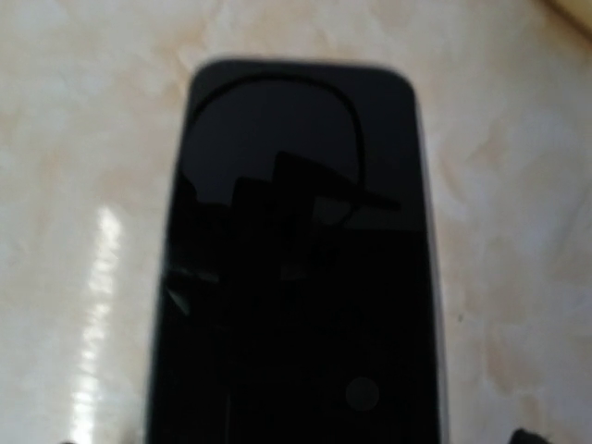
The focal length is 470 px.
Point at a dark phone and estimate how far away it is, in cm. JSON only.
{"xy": [299, 335], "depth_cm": 11.7}
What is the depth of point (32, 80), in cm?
14.8
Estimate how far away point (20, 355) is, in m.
0.11
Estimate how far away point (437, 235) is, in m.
0.13
